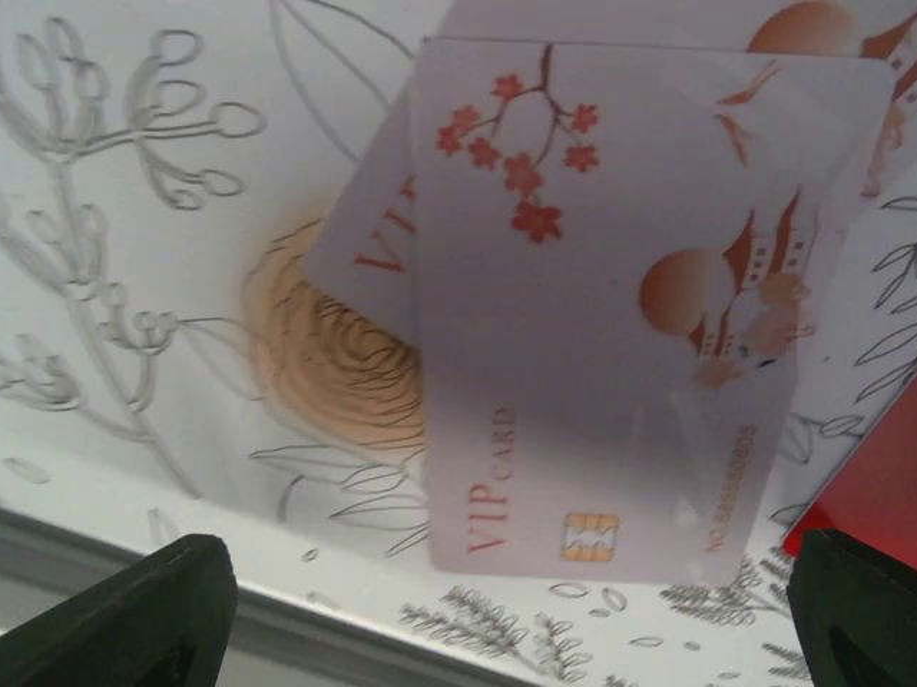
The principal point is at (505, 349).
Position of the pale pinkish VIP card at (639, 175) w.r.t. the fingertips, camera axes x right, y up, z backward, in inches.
0.6, 2.2, 0.8

